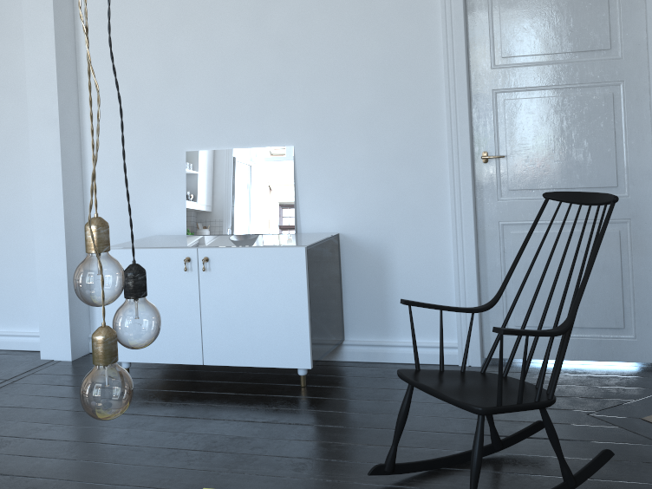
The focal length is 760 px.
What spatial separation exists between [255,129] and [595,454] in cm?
253

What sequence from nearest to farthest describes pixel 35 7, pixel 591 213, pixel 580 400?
1. pixel 580 400
2. pixel 591 213
3. pixel 35 7

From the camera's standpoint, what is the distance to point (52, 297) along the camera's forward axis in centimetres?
484

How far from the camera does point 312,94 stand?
14.2 ft

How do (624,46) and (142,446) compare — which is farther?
(624,46)

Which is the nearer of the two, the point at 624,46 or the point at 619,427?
the point at 619,427

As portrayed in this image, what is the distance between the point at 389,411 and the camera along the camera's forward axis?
362 centimetres

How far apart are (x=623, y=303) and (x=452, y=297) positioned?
89 cm

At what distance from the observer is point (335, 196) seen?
14.3 ft

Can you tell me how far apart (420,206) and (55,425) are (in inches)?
82.7

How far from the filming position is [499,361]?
245 centimetres

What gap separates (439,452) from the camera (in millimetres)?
3133

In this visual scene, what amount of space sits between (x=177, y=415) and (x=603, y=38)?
2.83 m

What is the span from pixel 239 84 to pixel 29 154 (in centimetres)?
155

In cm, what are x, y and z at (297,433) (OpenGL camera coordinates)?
(-12, -81, -343)

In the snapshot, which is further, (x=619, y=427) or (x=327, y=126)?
(x=327, y=126)

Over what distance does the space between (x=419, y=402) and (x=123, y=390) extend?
273 cm

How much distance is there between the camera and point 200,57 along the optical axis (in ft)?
14.8

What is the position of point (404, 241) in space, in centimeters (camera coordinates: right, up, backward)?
(44, 2, -427)

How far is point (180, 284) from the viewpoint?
13.5ft

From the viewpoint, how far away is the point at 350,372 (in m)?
4.25

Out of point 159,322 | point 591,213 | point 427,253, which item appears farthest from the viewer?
point 427,253

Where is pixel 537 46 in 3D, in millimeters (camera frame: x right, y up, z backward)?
(1125, 1050, -3929)
